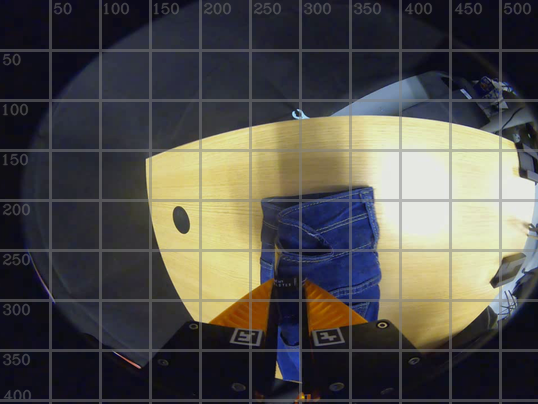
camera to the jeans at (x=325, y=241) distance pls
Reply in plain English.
About 150 millimetres from the camera.
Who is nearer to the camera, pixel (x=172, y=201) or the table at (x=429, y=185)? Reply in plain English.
The table at (x=429, y=185) is closer to the camera.
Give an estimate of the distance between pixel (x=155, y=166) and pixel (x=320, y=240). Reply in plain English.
roughly 380 millimetres
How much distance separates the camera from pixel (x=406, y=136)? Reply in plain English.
About 132 millimetres.
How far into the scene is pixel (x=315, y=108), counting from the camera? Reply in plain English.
The camera is 646 millimetres from pixel (x=315, y=108).
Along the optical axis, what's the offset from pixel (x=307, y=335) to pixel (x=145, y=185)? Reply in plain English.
That's about 319 millimetres.
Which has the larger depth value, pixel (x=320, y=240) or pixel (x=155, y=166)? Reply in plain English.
I think pixel (x=155, y=166).
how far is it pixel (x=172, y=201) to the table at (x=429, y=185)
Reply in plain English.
Roughly 404 millimetres in a straight line.
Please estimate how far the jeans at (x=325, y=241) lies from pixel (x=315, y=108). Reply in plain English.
~711 millimetres
